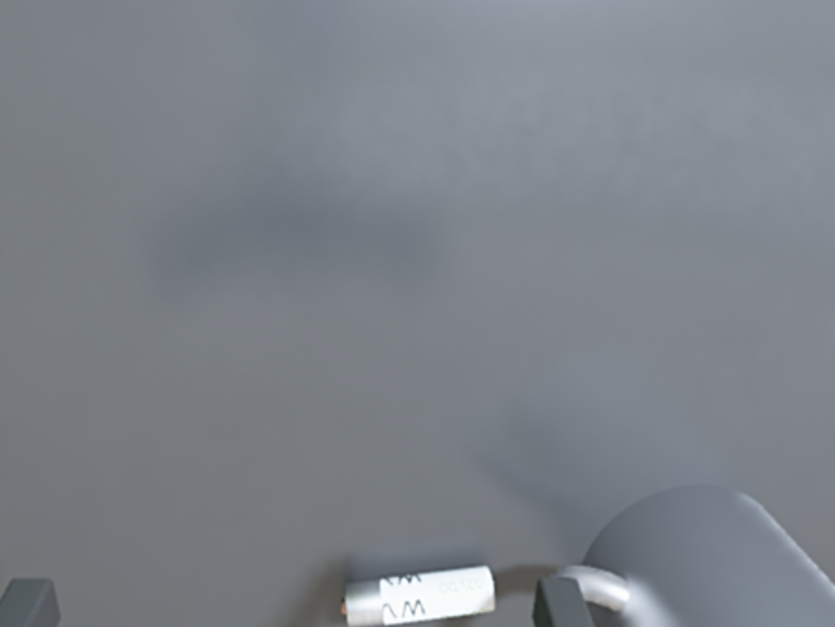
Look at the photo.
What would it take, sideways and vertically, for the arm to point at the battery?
3.1 cm right; 8.0 cm down
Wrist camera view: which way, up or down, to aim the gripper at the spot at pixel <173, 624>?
down
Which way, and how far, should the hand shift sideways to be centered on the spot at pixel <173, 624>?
5.3 cm left
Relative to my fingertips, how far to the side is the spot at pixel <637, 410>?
10.3 cm right
